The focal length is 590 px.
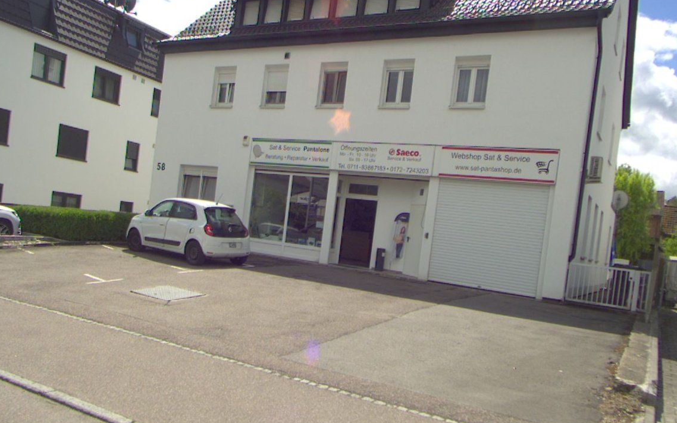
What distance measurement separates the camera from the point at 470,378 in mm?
6690

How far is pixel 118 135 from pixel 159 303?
1994 centimetres

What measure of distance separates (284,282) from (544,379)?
22.8 feet

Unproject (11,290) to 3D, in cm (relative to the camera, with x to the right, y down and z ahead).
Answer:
(-541, 125, 935)

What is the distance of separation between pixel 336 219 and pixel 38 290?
10.3 metres

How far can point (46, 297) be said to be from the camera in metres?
9.14

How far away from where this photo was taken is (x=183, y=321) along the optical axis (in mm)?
8222

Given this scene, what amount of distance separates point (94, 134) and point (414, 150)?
53.0ft

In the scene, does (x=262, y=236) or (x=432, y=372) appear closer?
(x=432, y=372)

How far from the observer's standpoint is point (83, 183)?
25606 millimetres

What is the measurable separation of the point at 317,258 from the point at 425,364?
11087 millimetres

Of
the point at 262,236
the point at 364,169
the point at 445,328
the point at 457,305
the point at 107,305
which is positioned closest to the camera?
the point at 107,305

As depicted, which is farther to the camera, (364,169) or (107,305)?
(364,169)

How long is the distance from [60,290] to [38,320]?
7.63 ft

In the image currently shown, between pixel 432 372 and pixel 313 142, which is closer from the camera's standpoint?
pixel 432 372

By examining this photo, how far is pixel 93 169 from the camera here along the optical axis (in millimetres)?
26066

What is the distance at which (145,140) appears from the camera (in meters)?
28.7

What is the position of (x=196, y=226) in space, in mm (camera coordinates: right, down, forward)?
(-3477, 353, 14107)

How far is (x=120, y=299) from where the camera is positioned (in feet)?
30.8

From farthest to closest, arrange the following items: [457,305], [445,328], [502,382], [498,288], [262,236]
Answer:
1. [262,236]
2. [498,288]
3. [457,305]
4. [445,328]
5. [502,382]

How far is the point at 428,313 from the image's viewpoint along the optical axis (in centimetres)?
1073

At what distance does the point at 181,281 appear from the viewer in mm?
11758

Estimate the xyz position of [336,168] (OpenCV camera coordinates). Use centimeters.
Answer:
(-9, -125, 1775)
